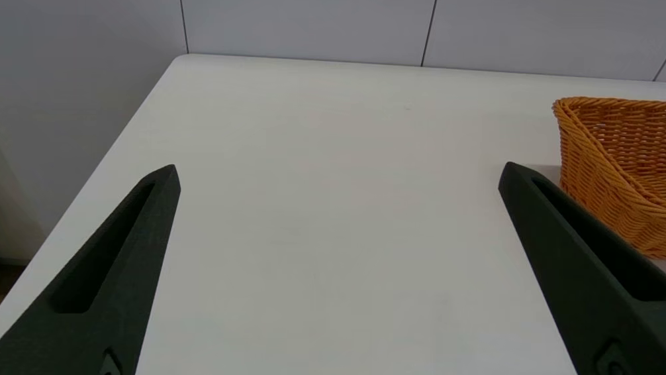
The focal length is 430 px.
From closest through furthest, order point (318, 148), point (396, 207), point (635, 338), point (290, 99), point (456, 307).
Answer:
point (635, 338) < point (456, 307) < point (396, 207) < point (318, 148) < point (290, 99)

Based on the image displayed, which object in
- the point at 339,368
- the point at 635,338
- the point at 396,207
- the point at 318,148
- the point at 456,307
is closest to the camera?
the point at 635,338

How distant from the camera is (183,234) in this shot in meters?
0.38

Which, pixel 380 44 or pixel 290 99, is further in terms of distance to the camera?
pixel 380 44

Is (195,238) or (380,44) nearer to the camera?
(195,238)

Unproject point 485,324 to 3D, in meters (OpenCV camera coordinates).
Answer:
(0.121, 0.110, 0.343)

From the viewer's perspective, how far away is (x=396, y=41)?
69.6 centimetres

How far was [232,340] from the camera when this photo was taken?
1.005 ft

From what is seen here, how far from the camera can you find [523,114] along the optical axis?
63.3 centimetres

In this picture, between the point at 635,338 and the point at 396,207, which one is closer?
the point at 635,338

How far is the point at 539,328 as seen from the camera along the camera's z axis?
34.7cm

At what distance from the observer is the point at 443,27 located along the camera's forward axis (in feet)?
2.25

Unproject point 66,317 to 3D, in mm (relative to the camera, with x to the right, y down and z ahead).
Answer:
(-45, 22, 69)

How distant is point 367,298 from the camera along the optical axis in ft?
1.15

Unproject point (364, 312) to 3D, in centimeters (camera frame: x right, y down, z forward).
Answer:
(2.5, 9.9, 33.9)

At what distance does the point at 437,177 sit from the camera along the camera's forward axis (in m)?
0.49

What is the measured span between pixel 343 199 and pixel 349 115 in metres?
0.17

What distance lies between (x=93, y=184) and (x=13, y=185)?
2.083 feet

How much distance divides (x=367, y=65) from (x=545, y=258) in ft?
2.13

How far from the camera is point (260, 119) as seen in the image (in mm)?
544

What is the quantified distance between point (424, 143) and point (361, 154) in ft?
0.29

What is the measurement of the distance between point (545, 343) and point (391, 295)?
123 millimetres

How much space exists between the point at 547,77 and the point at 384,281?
566 millimetres
